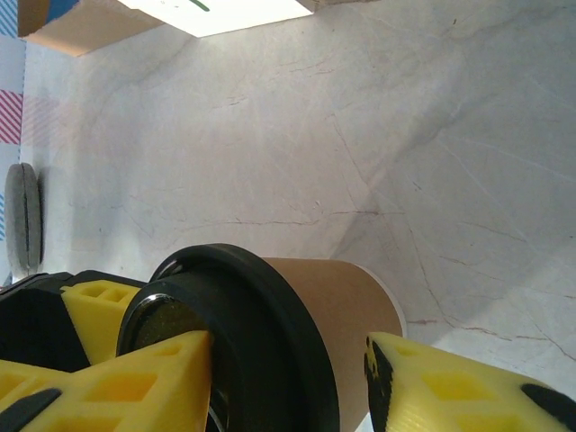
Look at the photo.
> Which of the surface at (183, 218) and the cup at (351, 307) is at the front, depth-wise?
the cup at (351, 307)
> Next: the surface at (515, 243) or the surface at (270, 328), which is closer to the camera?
the surface at (270, 328)
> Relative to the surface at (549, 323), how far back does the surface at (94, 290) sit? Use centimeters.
about 3.9 centimetres
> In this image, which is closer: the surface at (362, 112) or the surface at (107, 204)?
the surface at (362, 112)
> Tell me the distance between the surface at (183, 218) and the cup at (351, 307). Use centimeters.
about 18.5 centimetres
